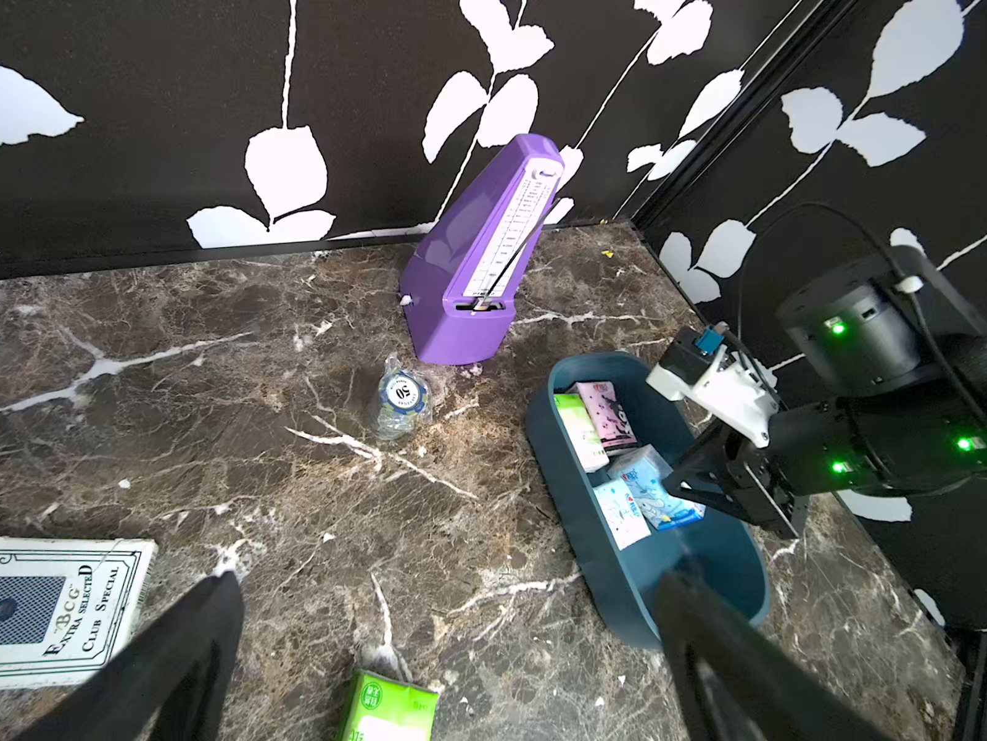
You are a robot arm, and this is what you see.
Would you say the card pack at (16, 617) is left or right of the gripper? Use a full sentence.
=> In this image, the card pack at (16, 617) sits on the gripper's left.
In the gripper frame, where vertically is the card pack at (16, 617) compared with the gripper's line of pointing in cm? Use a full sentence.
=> In the wrist view, the vertical jog that puts the tool tip in line with the card pack at (16, 617) is 12 centimeters down.
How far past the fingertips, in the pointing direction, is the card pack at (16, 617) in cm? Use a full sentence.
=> Looking down the gripper's axis, the fingertips are behind the card pack at (16, 617) by 7 centimeters.
